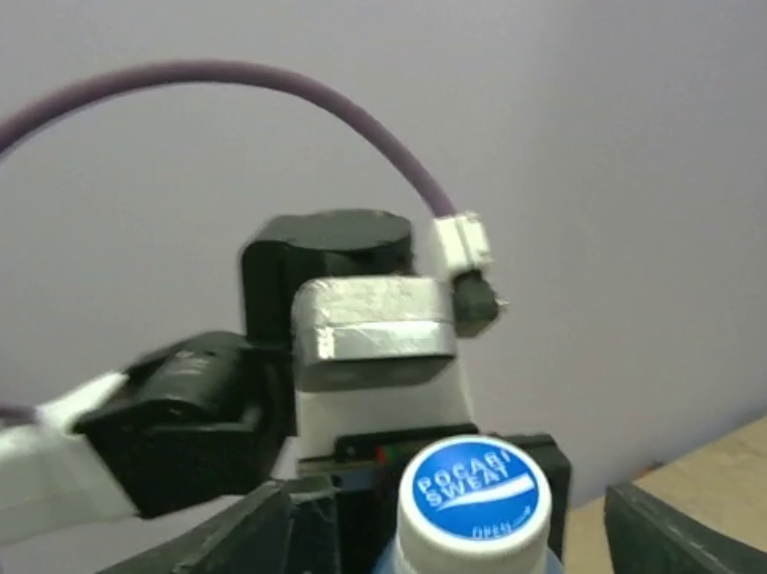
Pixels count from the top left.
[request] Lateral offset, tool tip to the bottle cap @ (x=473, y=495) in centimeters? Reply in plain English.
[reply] Close to 0.5 cm to the right.
